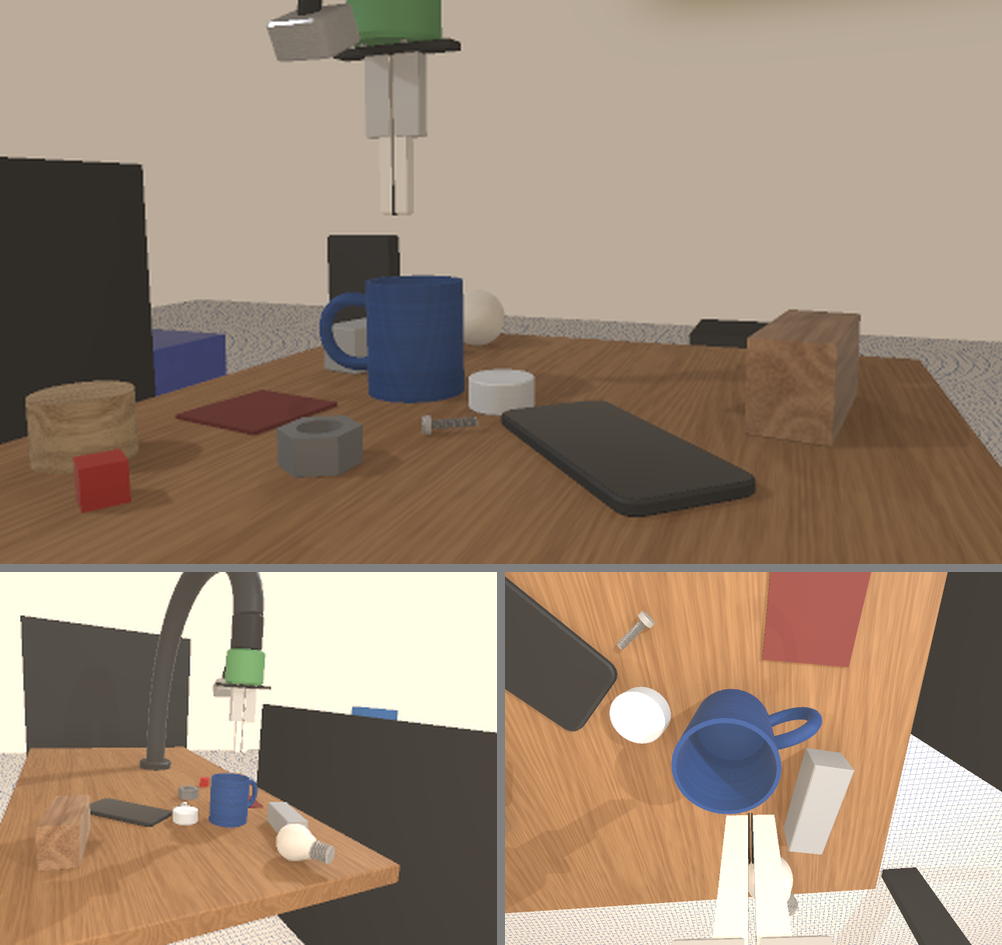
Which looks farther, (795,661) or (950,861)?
(950,861)

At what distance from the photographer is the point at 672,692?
22.4 cm

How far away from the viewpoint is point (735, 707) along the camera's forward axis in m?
0.17

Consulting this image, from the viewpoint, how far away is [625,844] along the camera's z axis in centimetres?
30.0

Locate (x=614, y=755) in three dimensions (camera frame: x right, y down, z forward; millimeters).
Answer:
(-134, -3, 249)

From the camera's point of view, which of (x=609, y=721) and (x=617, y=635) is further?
(x=609, y=721)

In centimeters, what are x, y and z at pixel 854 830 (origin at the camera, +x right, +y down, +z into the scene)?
(11.7, 8.3, 30.0)

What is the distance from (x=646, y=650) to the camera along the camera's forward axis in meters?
0.21

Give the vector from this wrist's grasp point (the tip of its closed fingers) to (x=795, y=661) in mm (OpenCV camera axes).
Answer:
(36, -110, 87)

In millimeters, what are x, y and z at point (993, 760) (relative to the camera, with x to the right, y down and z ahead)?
(512, 4, 551)

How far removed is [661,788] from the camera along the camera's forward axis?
267 mm

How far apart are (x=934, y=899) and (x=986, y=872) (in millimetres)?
454

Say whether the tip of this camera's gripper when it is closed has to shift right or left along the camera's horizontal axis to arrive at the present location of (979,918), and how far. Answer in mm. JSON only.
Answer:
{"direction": "right", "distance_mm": 1357}

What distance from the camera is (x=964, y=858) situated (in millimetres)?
1316

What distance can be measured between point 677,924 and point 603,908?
411mm

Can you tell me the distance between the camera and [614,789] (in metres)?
0.27

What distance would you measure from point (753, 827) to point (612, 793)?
212 mm

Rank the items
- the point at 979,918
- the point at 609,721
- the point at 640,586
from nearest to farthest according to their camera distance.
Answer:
the point at 640,586
the point at 609,721
the point at 979,918

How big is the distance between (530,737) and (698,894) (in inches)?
10.34

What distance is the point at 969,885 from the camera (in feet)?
4.63

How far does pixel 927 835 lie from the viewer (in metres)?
1.24

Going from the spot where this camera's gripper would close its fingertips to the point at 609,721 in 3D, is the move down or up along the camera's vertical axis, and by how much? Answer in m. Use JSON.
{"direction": "up", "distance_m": 0.063}

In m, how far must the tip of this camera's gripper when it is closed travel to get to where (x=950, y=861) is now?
1.64

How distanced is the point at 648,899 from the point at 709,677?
303mm

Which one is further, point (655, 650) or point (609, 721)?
point (609, 721)

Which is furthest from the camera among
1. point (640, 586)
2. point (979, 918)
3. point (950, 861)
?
point (979, 918)

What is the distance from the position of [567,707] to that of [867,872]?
376 millimetres
